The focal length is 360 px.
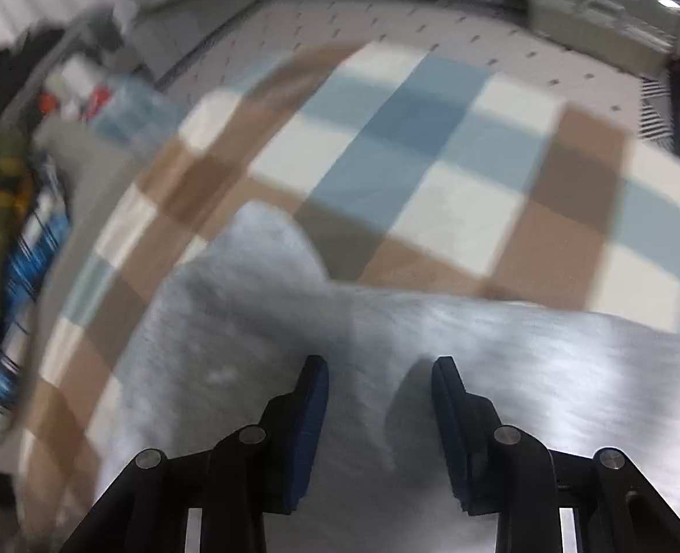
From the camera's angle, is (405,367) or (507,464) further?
(405,367)

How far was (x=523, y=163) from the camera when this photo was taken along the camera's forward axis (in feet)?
0.691

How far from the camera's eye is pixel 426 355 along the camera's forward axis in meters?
0.117

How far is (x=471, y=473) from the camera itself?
2.60 inches

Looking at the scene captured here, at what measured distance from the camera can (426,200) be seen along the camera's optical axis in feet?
0.713

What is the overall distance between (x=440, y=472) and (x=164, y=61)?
6.438 feet

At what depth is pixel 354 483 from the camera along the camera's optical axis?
11.1cm

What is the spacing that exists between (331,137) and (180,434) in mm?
220

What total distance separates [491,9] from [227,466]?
1.480 meters

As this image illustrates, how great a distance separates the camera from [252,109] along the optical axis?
29.1cm

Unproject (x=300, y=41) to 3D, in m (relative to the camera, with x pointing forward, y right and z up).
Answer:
(1.140, -0.173, 0.883)

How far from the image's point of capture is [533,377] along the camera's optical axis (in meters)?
0.108

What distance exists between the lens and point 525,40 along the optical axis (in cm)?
86.1

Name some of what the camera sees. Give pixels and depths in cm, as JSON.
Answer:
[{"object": "grey garment", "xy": [547, 370], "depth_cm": 10.7}]

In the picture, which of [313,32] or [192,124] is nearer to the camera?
[192,124]

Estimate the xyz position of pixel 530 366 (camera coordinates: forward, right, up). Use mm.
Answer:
(108, 65, -32)

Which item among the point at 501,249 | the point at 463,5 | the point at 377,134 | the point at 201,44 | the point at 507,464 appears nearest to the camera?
the point at 507,464

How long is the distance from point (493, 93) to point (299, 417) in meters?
0.273
